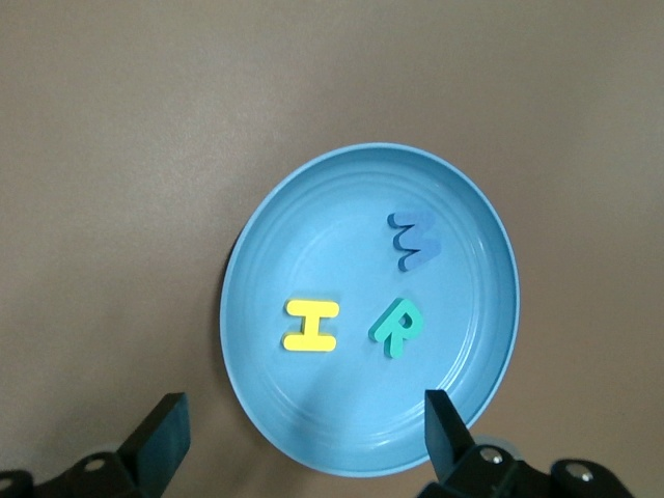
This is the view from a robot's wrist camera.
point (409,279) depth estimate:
268 millimetres.
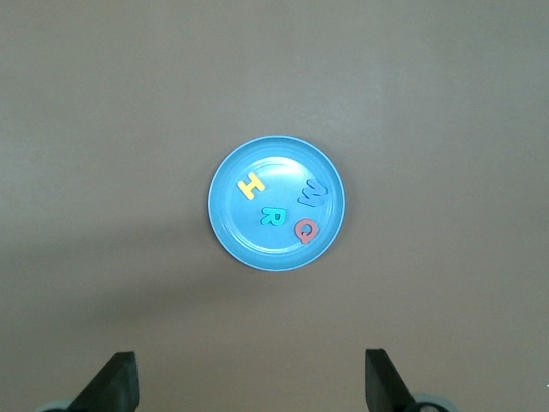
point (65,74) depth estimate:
555 millimetres.
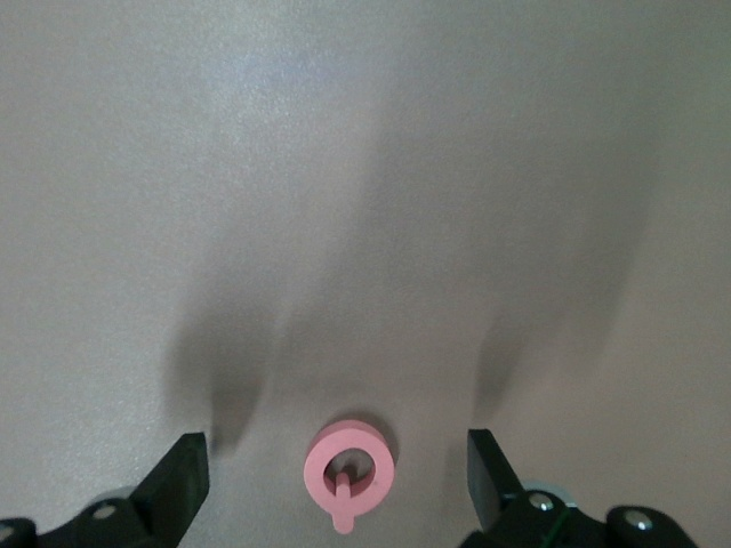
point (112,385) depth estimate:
152 millimetres.
